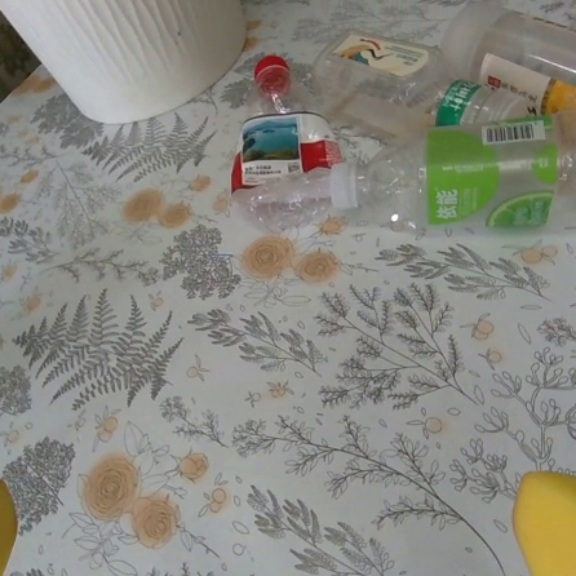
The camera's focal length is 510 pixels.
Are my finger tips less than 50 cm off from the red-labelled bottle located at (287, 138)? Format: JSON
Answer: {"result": true}
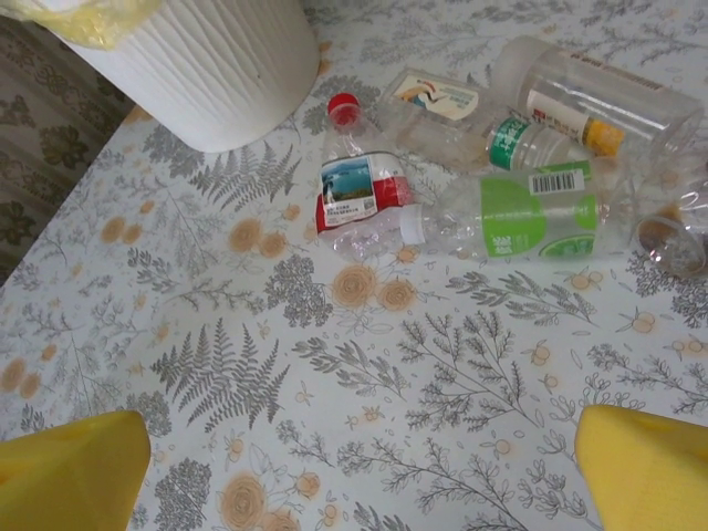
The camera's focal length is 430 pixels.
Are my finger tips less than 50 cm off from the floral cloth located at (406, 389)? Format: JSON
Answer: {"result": true}
